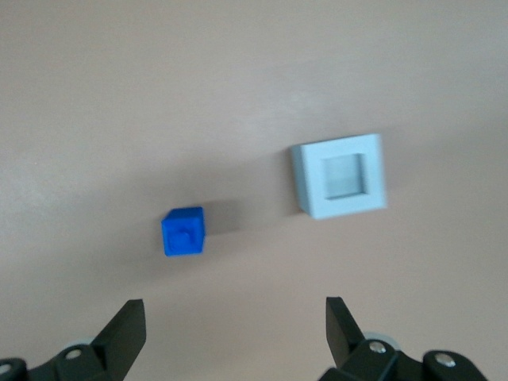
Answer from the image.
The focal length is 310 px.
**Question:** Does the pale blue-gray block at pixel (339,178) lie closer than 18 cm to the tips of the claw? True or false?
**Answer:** false

